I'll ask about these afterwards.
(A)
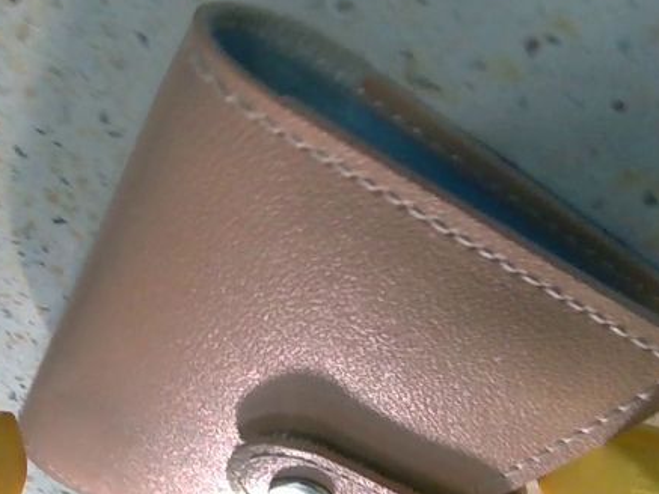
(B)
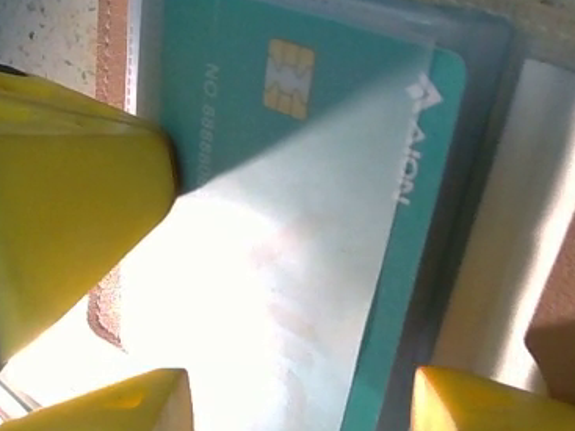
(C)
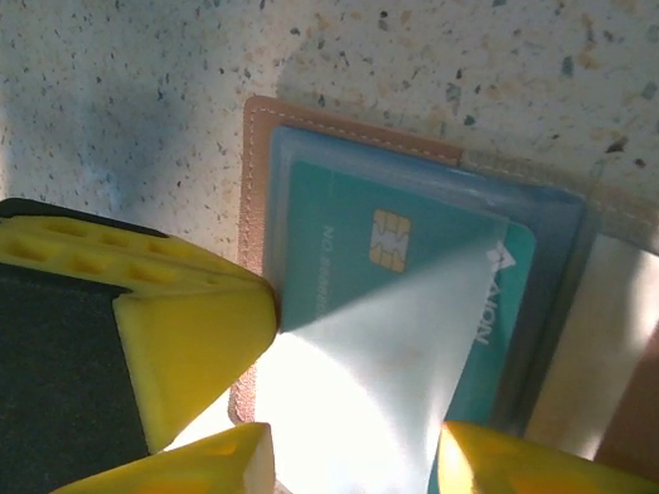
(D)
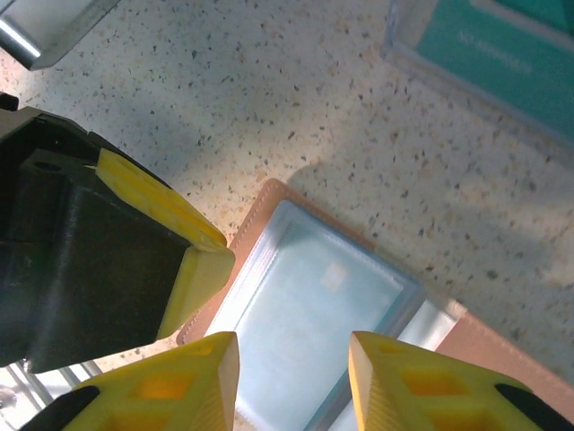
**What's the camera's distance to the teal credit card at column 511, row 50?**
Approximately 11.8 cm

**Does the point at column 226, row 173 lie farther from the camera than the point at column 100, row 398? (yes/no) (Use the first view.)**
No

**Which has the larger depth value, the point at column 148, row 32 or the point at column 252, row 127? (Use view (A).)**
The point at column 148, row 32

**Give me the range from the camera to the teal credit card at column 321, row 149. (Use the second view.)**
Approximately 9.2 cm

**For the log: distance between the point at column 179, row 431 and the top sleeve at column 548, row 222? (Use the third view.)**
Approximately 8.2 cm

